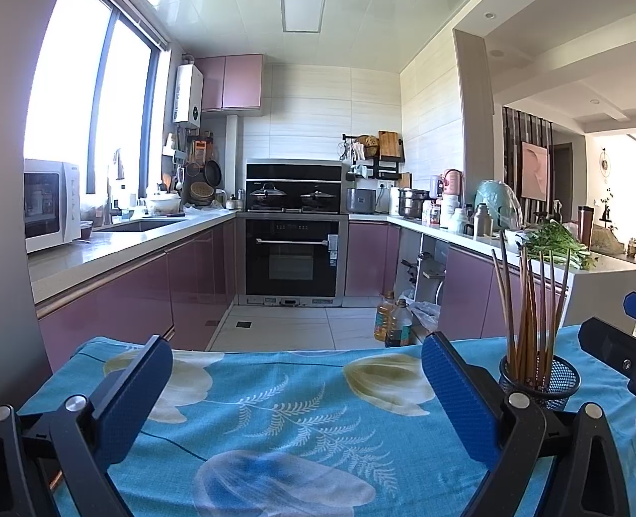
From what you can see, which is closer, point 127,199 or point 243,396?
point 243,396

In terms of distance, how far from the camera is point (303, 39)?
214.1 cm

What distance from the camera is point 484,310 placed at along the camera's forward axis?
44.35 inches

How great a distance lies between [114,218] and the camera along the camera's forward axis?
4.579ft

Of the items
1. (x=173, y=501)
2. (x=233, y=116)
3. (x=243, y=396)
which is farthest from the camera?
(x=233, y=116)

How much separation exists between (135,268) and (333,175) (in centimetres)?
231.4

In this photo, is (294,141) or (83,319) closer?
(83,319)

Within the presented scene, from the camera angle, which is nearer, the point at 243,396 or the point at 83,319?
the point at 243,396

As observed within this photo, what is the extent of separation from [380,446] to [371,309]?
7.929ft

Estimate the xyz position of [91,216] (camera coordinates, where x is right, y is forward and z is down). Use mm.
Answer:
(-1071, 1177, -195)

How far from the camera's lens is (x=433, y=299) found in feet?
5.98

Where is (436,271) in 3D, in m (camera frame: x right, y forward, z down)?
(0.714, 1.770, 0.078)

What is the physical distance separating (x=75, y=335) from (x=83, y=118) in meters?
1.41

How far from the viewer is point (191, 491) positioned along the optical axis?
0.616 feet

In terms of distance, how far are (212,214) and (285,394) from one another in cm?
190.3

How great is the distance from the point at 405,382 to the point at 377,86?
316.5cm

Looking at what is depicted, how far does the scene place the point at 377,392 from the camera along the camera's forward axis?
0.36 meters

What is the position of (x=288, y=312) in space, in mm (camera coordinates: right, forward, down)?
(-239, 2520, 443)

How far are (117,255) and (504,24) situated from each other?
104.01 inches

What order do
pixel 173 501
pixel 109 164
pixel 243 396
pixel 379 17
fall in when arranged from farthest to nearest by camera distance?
pixel 379 17 → pixel 109 164 → pixel 243 396 → pixel 173 501

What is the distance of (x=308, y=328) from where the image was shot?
2.24m

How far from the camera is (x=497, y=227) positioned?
1.63 meters

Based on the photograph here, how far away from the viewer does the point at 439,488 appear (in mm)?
203
